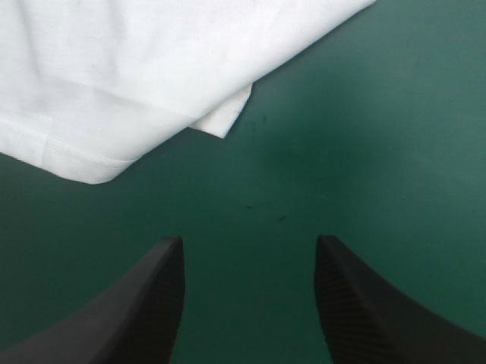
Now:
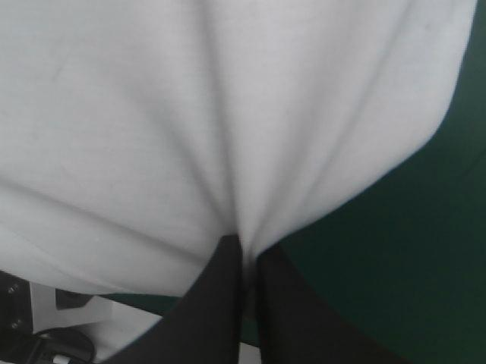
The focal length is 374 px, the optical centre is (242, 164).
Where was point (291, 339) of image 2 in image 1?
on the gripper
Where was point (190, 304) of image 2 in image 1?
on the gripper
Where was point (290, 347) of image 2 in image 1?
on the gripper
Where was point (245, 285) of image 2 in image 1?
on the gripper
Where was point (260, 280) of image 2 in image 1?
on the gripper
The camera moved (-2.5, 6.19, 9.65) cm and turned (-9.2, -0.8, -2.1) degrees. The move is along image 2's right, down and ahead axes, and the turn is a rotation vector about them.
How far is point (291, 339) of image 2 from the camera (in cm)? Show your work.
In image 1: it moves with the camera, so can't triangulate
Depth ≈ 6.6 cm
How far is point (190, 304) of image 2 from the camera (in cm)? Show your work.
In image 1: it moves with the camera, so can't triangulate
Depth ≈ 8.0 cm
